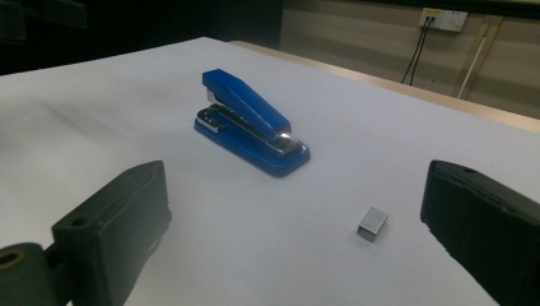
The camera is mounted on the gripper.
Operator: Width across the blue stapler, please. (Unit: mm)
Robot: 57
